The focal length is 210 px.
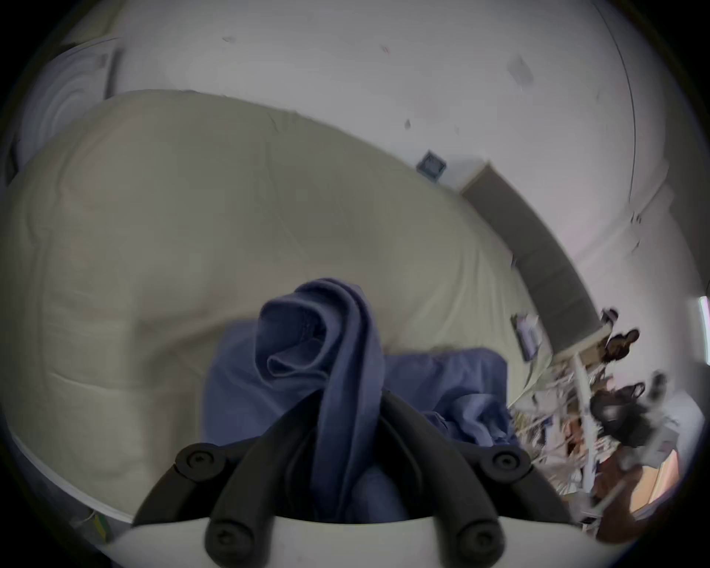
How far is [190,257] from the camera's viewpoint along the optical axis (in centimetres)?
18.2

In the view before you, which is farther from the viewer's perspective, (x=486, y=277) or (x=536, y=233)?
(x=536, y=233)

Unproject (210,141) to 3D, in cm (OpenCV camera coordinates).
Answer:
(-28.8, -28.6, 29.0)

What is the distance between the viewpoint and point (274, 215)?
0.912ft

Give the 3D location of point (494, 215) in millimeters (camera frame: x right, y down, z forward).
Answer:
(765, -385, 955)

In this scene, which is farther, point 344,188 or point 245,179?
point 344,188

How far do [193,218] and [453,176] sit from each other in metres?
1.484

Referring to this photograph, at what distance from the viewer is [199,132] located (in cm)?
28.7

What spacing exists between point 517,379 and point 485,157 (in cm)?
138.0

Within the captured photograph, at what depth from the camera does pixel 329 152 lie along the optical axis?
0.515m

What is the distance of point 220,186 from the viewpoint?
0.251 m

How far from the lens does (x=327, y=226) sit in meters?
0.325

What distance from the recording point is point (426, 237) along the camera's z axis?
1.667ft

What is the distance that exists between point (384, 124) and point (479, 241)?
2.474ft

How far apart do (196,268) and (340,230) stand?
0.735 ft

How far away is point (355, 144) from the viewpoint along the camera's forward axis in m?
0.707

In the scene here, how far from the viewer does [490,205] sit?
0.979 meters

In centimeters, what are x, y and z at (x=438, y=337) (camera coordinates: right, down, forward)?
(13.7, 8.7, 32.5)

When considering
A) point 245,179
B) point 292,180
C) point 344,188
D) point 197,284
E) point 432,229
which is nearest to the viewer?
point 197,284

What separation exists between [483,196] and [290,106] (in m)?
1.134

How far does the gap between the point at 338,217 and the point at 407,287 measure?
0.169m

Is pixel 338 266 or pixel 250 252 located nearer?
pixel 250 252

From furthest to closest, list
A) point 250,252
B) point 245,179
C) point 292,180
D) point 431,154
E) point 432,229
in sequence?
point 431,154 > point 432,229 > point 292,180 > point 245,179 > point 250,252
